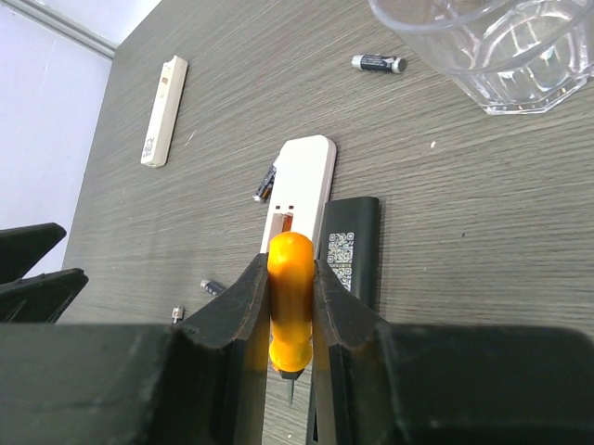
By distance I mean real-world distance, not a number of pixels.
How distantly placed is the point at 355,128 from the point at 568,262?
15.2cm

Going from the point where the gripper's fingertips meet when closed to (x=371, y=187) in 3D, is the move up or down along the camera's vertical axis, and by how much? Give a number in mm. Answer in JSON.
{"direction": "up", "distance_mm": 40}

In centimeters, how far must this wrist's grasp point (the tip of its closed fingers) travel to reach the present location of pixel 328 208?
9.4

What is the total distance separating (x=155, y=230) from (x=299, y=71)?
10.09 inches

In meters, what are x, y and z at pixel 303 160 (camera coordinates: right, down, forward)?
(0.004, -0.044, 0.259)

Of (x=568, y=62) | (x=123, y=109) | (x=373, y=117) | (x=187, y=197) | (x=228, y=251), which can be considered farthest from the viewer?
(x=123, y=109)

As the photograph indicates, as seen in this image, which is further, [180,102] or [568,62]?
[180,102]

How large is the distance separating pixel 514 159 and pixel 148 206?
419 mm

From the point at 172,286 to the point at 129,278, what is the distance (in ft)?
0.374

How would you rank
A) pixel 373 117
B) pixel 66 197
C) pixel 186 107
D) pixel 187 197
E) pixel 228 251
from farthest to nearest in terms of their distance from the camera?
pixel 66 197, pixel 186 107, pixel 187 197, pixel 228 251, pixel 373 117

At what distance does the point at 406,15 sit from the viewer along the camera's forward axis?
0.528 ft

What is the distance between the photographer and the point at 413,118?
22.5 cm

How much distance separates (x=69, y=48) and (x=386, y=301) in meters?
0.896

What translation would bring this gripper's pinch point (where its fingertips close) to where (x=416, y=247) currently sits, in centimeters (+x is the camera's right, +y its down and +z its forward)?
(6.9, -0.3, 5.4)

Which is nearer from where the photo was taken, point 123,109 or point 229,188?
point 229,188

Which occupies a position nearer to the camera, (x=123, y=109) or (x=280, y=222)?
(x=280, y=222)

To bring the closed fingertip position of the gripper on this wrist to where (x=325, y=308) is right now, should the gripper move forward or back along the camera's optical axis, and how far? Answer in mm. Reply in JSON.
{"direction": "back", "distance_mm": 59}

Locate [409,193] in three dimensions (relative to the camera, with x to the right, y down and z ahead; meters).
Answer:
(0.066, -0.017, 0.215)

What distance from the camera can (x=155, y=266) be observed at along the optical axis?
418 millimetres

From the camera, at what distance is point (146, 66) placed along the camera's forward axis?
2.024ft

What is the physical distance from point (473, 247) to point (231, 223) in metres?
0.212

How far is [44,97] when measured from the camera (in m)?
0.737

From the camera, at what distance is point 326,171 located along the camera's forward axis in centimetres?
25.0

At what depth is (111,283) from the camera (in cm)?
49.5

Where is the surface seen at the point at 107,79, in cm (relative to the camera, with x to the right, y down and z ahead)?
(-44.0, -32.9, 82.8)

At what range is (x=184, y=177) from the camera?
1.378 feet

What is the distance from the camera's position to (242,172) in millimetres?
339
